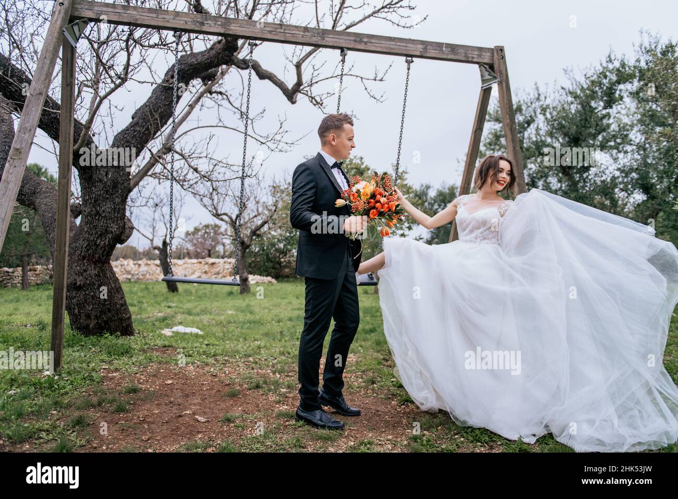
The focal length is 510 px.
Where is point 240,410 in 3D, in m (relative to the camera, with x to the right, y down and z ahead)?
(-0.88, 1.44, 4.54)

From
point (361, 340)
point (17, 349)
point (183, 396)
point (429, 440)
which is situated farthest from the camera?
point (361, 340)

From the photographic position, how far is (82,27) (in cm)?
475

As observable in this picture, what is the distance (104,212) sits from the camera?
6.53 metres

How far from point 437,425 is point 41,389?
3.70 metres

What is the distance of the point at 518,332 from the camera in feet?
13.2

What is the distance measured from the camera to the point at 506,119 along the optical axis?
538cm

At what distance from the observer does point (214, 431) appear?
13.3ft

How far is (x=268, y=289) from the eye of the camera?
15.6 meters

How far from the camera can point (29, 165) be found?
51.3ft

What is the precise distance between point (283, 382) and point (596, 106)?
13123 mm

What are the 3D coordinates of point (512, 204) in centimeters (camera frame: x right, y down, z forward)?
(153, -40, 448)

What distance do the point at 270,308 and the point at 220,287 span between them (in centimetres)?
616

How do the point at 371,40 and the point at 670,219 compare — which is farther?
the point at 670,219

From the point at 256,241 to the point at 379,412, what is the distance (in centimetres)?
1605

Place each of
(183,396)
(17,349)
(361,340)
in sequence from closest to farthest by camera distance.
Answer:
(183,396) → (17,349) → (361,340)

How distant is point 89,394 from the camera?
4.81m

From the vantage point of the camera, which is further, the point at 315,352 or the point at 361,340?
the point at 361,340

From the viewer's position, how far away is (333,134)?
406 centimetres

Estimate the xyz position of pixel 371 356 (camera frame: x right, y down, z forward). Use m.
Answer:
(0.42, 1.38, 6.54)

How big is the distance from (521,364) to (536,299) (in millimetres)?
528

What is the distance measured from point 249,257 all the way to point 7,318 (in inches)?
490

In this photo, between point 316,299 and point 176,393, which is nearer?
point 316,299
